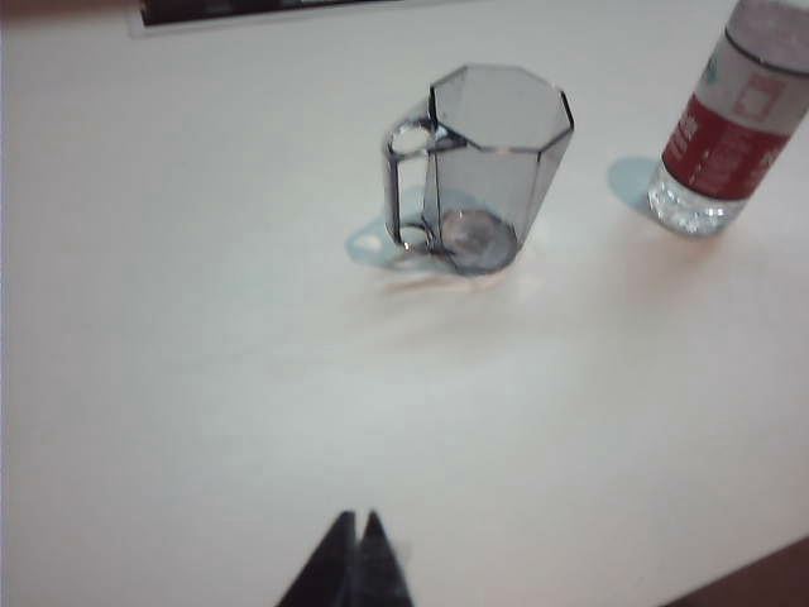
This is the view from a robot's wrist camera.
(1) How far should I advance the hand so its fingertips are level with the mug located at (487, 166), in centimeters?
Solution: 23.8
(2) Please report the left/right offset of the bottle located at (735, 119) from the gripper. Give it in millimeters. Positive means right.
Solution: 198
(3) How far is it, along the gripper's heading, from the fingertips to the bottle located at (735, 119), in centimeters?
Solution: 29.3
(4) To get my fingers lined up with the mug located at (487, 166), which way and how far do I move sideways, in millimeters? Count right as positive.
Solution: 45
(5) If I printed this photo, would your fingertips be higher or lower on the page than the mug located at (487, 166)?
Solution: lower
